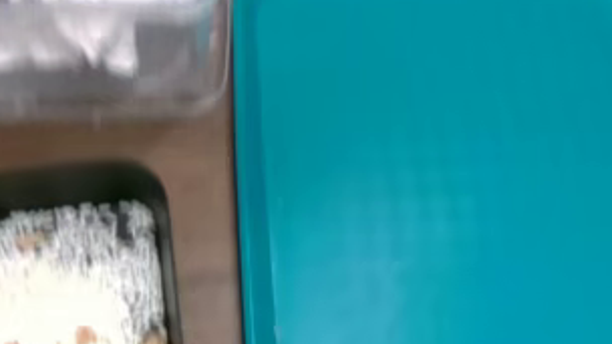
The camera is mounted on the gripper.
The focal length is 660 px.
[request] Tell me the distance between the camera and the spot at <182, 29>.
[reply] about 0.376 meters
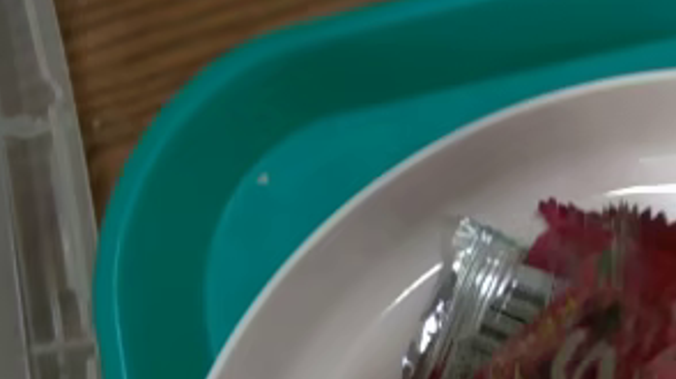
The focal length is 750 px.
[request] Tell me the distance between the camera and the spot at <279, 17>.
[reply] about 0.162 meters
